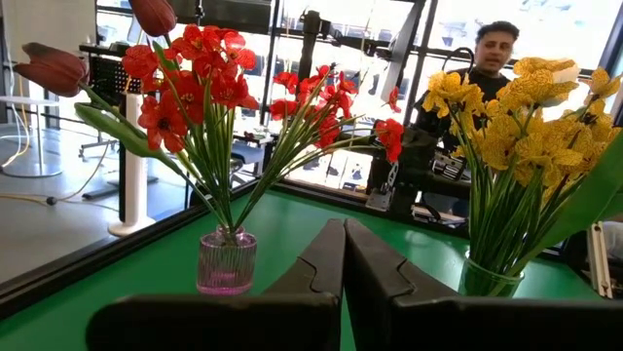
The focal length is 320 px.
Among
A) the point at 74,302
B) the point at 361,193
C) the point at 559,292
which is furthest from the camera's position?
the point at 361,193

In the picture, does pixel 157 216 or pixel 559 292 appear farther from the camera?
pixel 157 216

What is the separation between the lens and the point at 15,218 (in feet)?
6.75

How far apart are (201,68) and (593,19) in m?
3.77

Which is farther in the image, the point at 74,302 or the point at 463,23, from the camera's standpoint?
the point at 463,23

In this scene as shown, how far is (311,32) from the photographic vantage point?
1.08 meters

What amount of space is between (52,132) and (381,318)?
493.2cm

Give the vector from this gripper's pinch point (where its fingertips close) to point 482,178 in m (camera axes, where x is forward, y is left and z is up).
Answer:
(0.152, -0.130, 0.019)

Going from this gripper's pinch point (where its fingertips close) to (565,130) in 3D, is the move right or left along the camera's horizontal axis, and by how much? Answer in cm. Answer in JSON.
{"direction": "right", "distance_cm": 16.8}

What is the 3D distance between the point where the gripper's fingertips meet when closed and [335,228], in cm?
1.4

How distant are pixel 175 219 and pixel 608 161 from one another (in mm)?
557

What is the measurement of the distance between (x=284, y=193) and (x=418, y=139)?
1.207 ft

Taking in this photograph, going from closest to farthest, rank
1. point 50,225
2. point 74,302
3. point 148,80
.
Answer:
point 148,80, point 74,302, point 50,225

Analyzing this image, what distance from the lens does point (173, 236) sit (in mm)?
515

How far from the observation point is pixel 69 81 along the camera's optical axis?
0.868ft

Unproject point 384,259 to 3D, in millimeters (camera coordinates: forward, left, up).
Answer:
(74, -16, -19)

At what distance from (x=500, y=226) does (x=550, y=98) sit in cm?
10.6

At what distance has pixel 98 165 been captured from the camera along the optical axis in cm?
312.2

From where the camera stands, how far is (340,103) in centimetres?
36.3

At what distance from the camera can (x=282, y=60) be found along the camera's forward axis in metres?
3.39

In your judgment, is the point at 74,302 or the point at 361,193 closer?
the point at 74,302

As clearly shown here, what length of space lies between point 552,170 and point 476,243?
0.304ft

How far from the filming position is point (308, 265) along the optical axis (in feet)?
0.24

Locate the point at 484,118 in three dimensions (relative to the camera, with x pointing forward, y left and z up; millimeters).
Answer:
(255, -138, 49)

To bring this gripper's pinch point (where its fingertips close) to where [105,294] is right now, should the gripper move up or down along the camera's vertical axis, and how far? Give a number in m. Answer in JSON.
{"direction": "down", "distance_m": 0.114}

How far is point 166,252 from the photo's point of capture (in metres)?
0.47

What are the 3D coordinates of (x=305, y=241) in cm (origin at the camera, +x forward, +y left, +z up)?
(57.7, 1.7, -11.4)
